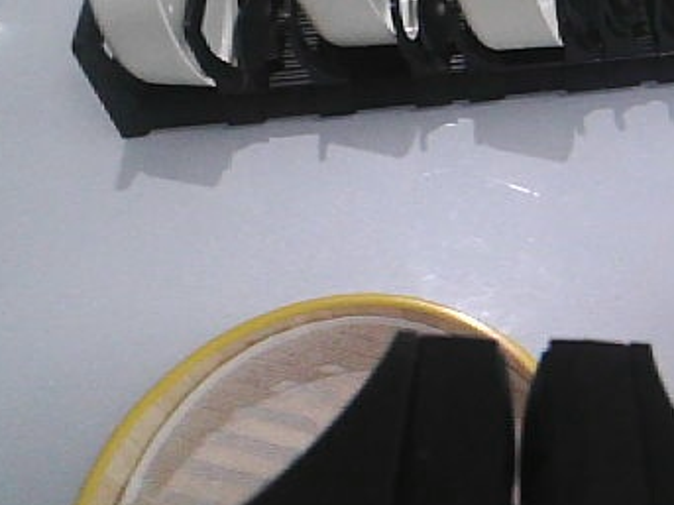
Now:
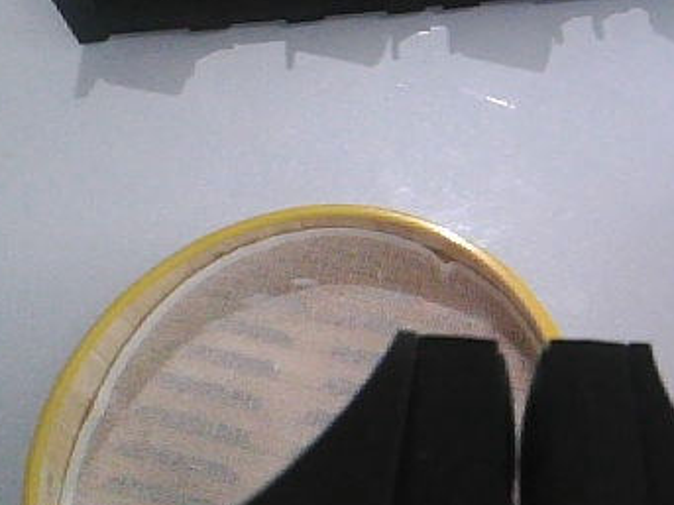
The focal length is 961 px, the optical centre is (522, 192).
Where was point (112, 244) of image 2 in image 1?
[149, 331]
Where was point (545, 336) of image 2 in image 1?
hidden
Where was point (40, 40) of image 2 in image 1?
[87, 134]
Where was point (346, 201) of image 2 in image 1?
[374, 288]
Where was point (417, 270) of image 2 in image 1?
hidden
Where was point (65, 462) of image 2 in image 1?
out of view
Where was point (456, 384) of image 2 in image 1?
on the gripper
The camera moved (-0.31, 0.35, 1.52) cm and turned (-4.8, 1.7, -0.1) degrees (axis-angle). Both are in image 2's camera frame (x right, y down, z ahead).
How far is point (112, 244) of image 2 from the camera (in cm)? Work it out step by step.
Match in image 1: (149, 331)
Lens distortion: small
Without the rotation = (149, 331) rotated by (4.8, -1.7, 0.1) degrees = (119, 250)
Shift in x = 119 - 112 = 7 px, too small to triangulate
Estimated depth: about 50.9 cm
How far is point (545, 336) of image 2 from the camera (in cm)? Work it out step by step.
Match in image 1: hidden, so can't triangulate
Estimated depth: about 40.4 cm
